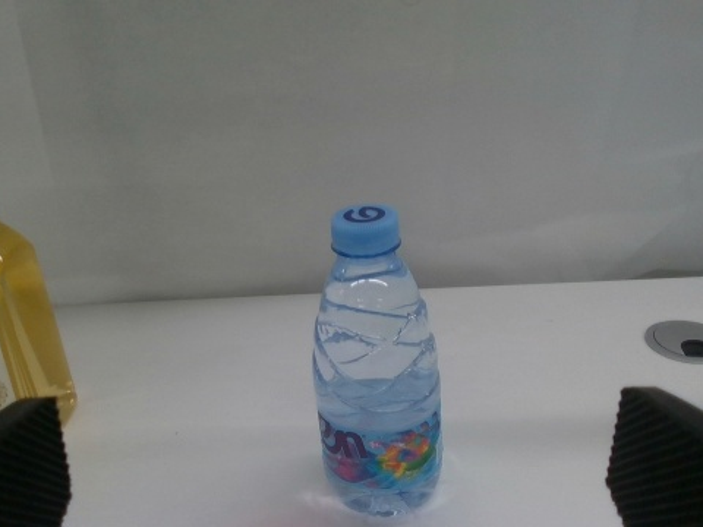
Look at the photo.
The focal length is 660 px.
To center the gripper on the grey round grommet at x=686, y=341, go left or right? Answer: right
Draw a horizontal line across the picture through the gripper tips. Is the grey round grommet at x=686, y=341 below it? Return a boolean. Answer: false
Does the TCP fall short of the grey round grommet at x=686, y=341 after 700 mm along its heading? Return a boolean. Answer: false
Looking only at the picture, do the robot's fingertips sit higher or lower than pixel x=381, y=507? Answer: higher
